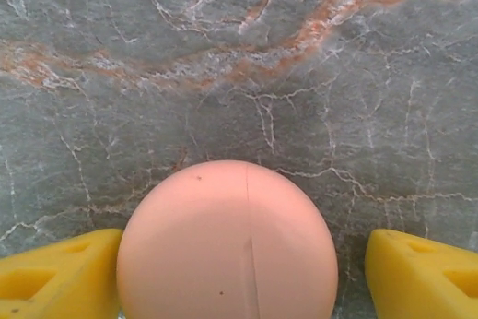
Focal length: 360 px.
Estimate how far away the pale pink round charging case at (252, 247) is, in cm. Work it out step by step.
Physical size ≈ 4.6 cm
Edge pixels: (120, 247), (333, 247)
Size in the image = 333 − 120 = 213 px
Depth = focal length × physical size ÷ size in the image = 360 × 4.6 ÷ 213 = 7.8 cm
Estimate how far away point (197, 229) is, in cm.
7.3
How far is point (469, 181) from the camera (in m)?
0.091
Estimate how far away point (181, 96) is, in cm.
9.2
